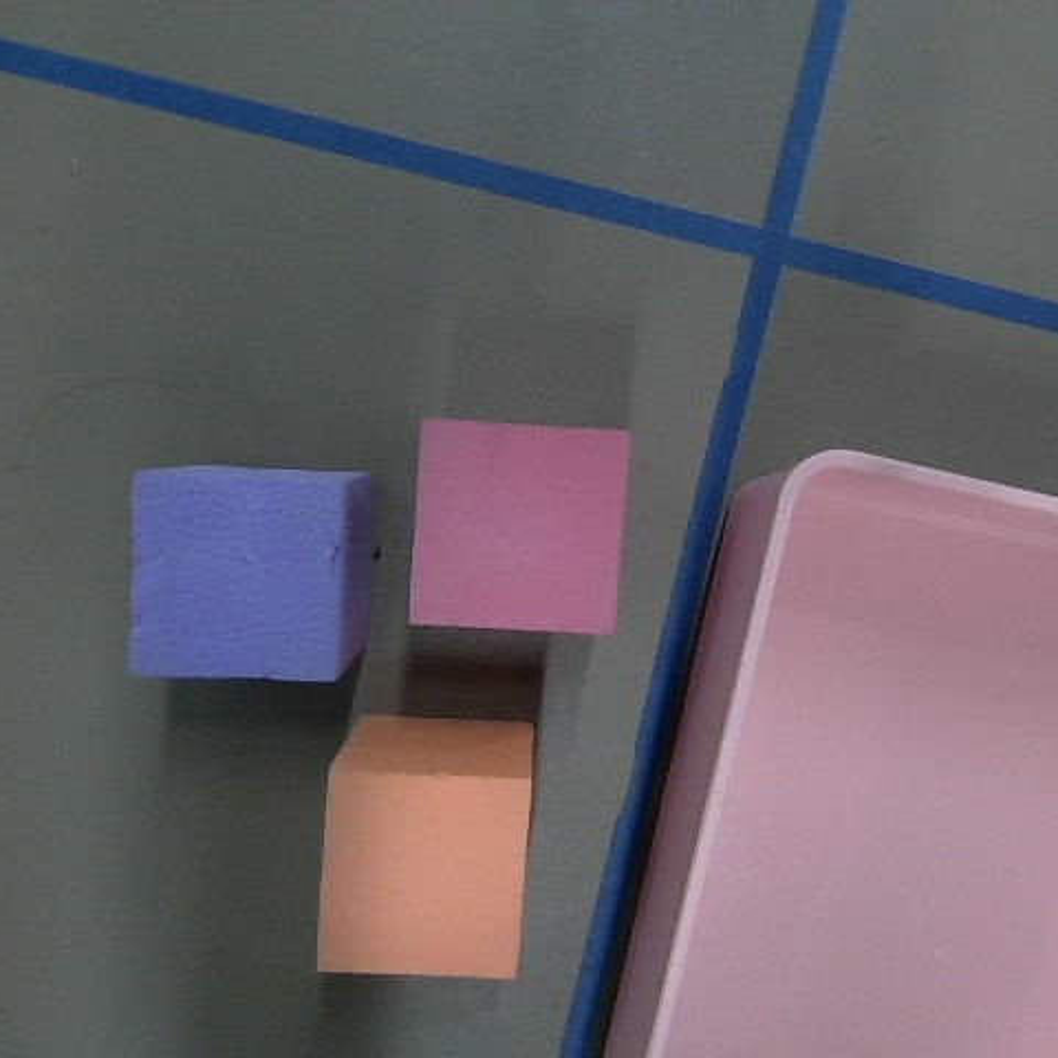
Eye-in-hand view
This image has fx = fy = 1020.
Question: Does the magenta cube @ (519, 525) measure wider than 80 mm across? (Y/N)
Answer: N

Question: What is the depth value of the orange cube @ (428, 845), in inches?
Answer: 11.7 in

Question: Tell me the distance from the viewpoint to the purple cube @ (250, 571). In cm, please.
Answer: 28.8 cm

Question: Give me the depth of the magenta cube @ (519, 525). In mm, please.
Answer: 292 mm

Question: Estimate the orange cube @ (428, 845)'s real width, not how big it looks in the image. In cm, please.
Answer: 5.9 cm

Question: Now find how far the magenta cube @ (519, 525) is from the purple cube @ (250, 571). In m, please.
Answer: 0.077 m

